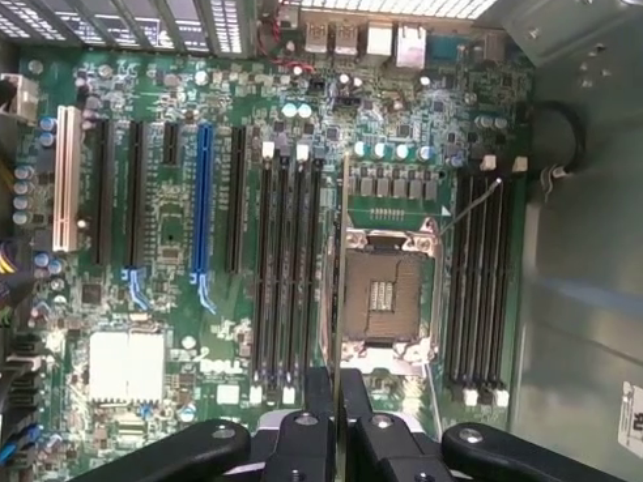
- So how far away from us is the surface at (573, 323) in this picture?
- 291 mm
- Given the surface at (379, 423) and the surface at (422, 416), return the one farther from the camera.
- The surface at (422, 416)
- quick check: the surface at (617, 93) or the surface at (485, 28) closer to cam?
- The surface at (617, 93)
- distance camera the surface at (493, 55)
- 308 mm
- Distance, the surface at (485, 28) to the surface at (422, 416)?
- 240 mm
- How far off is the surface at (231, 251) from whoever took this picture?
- 311 mm
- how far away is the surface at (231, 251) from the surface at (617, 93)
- 220 mm
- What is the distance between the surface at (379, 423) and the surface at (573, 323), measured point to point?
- 218 mm
